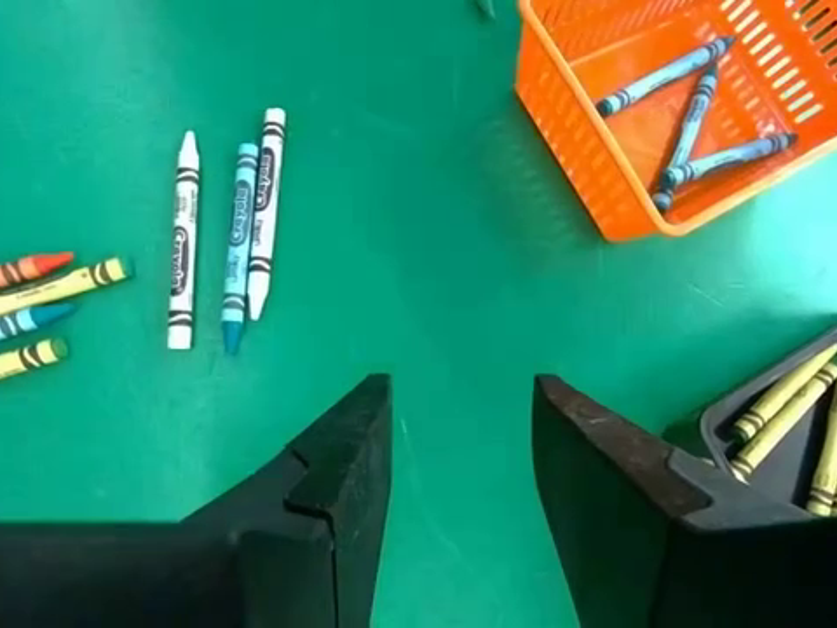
Prompt: Tell me how to nudge the arm so it's aiming right at the white-and-blue crayon group at (687, 168). [meters]
Response: 0.111 metres right and 0.026 metres up, then it's aligned.

Prompt: Does the end effector have to travel left to line up with the yellow-green crayon at (761, 445)? (yes/no)
Response: no

Prompt: Ignoring left-right and up-down, how far ahead of the fingers along the gripper's axis is the yellow-green crayon at (761, 445) in meters?
Response: That'd be 0.113 metres.

Prompt: Should the TCP slide left or right to align with the pale blue crayon at (28, 320)?
Response: The answer is left.

Prompt: Compute the distance along the gripper's forward axis from the finger tips to the pale blue crayon at (28, 320). [meters]
Response: Approximately 0.103 metres.

Prompt: Tell me the along-axis distance from the gripper's tips to the white-and-blue crayon group at (687, 168). [meters]
Response: Around 0.170 metres forward.

